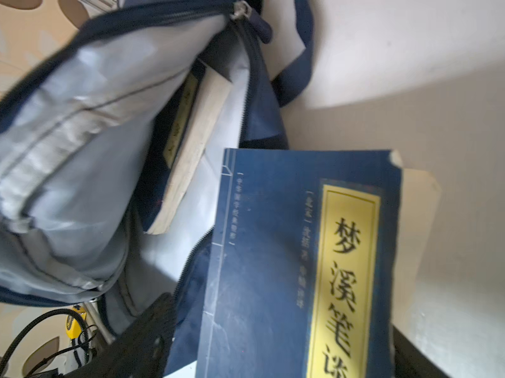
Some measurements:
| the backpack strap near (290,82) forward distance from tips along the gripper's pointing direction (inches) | 5 |
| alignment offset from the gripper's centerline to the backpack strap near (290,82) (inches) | right by 1 and up by 3 |
